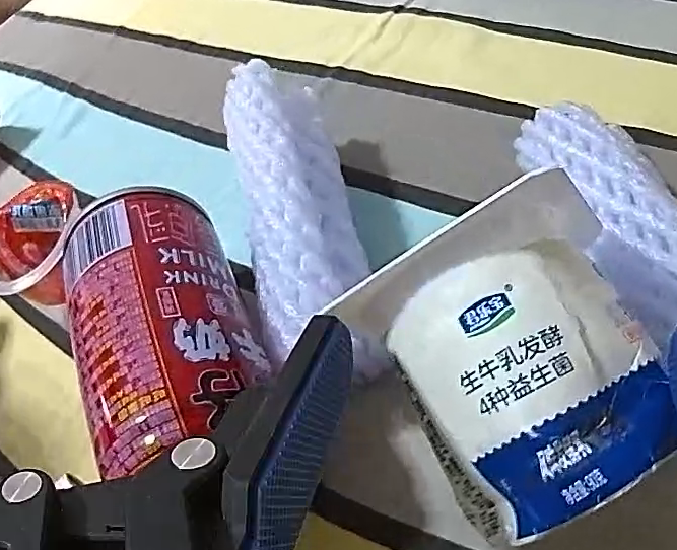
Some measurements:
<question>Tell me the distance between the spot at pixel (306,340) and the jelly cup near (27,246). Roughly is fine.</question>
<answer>Around 13cm, point to point.</answer>
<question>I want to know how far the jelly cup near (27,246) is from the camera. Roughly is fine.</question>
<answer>Close to 19cm.</answer>
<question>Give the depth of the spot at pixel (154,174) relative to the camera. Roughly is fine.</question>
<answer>Around 25cm.</answer>
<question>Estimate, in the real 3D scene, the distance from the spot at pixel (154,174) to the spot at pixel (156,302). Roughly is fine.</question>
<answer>Roughly 12cm in a straight line.</answer>
